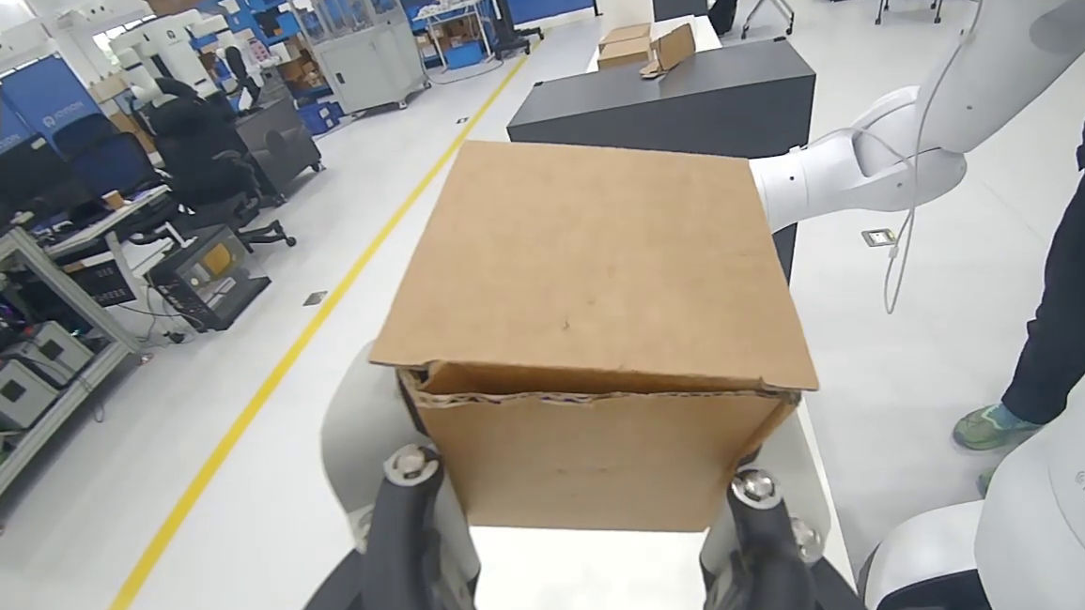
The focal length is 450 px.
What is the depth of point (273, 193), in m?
3.608
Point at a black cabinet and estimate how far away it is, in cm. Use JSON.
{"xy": [676, 99], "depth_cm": 103.0}
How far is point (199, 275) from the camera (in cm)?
239.4
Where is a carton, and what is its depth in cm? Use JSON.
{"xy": [593, 313], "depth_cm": 8.9}
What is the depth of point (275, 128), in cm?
368.5
